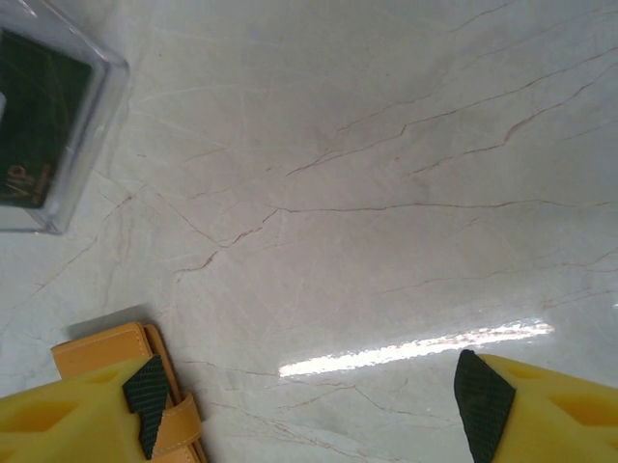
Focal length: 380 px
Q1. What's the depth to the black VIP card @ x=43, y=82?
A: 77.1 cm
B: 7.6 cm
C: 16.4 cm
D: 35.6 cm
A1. C

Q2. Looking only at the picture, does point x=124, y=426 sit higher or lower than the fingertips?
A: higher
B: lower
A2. B

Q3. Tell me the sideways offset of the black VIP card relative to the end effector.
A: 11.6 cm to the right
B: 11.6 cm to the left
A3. B

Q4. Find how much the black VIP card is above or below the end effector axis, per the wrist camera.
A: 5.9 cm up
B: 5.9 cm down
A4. A

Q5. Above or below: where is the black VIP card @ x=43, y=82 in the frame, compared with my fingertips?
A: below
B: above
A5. B

